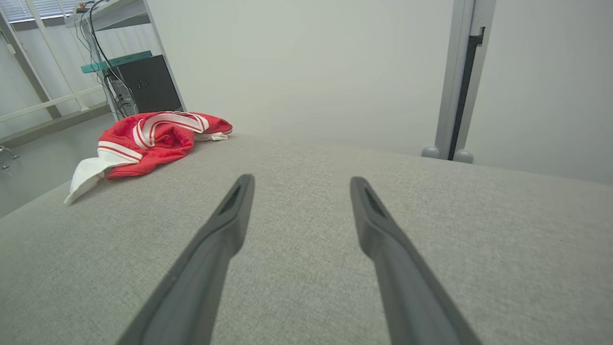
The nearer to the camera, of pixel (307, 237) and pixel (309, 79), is pixel (307, 237).
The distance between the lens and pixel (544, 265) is 17.5 cm.
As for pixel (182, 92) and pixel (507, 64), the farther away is pixel (182, 92).
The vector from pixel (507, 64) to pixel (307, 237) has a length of 50.7 cm.
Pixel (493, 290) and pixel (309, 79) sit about 61.9 cm from each other.
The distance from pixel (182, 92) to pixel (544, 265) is 115.0 cm.
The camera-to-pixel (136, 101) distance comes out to 180.5 cm.
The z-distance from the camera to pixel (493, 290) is 16.6 cm.
